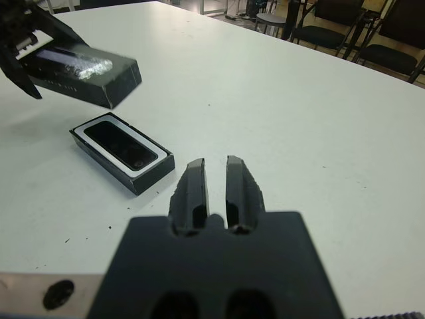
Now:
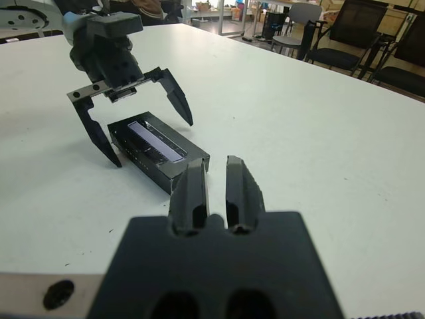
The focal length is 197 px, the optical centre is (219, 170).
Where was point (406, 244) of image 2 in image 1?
[387, 235]
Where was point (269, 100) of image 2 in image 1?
[249, 83]
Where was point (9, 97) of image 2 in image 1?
out of view
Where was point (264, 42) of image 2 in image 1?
[248, 20]
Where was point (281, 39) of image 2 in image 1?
[265, 17]
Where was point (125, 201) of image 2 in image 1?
[86, 206]
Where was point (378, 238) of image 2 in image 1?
[358, 229]
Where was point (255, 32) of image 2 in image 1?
[239, 10]
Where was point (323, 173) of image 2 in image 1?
[304, 162]
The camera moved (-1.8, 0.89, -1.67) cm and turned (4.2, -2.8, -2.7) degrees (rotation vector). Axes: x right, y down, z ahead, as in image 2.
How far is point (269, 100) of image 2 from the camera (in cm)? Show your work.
In image 1: (249, 83)
Lens distortion: small
Without the rotation = (249, 83) rotated by (-4.2, 2.8, 2.7) degrees = (262, 101)
Disparity in x = 262 − 269 = -7 px, too small to triangulate
Depth by eye ≈ 38.1 cm
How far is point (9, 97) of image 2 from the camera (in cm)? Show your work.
In image 1: out of view, so can't triangulate
Depth by eye ≈ 32.2 cm
